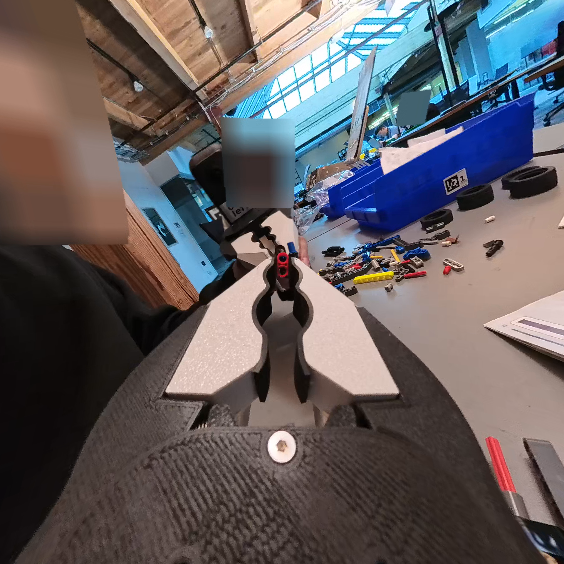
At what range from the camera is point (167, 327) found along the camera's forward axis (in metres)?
0.376

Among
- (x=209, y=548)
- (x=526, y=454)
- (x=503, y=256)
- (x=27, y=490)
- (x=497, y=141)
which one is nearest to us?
(x=209, y=548)

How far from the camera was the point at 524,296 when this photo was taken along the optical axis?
18.4cm

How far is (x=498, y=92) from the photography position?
487.4 centimetres

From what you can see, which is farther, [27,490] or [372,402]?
[27,490]

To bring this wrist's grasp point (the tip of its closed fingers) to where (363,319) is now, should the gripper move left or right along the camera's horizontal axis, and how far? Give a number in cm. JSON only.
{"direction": "right", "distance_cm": 3.0}

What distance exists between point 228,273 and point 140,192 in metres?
5.007

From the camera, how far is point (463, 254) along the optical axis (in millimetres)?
273

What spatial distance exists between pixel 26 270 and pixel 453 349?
0.401m

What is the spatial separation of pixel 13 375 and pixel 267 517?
10.30 inches

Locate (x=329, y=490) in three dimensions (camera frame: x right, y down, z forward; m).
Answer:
(0.009, 0.039, 0.044)

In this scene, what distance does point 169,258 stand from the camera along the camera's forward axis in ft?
2.889

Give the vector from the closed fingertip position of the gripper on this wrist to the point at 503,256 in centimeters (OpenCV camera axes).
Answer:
(22.1, -1.1, 8.3)

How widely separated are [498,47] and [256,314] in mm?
7204

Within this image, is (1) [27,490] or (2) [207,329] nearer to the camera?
(2) [207,329]

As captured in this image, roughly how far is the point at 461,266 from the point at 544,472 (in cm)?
19.9

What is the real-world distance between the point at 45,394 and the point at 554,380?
0.356 metres

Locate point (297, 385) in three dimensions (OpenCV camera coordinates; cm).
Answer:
(0.5, 3.6, 8.3)

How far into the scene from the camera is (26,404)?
0.187 meters

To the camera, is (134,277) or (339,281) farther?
(134,277)

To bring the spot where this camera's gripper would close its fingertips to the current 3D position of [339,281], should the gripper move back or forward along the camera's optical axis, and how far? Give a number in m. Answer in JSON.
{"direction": "forward", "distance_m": 0.216}

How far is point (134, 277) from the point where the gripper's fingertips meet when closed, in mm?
761

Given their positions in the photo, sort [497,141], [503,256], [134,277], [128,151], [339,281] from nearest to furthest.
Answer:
[503,256]
[339,281]
[497,141]
[134,277]
[128,151]

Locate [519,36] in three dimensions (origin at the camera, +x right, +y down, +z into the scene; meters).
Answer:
(4.063, -4.198, 4.048)

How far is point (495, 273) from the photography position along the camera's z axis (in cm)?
22.1

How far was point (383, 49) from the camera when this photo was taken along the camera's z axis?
4912mm

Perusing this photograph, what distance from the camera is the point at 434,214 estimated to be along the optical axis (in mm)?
389
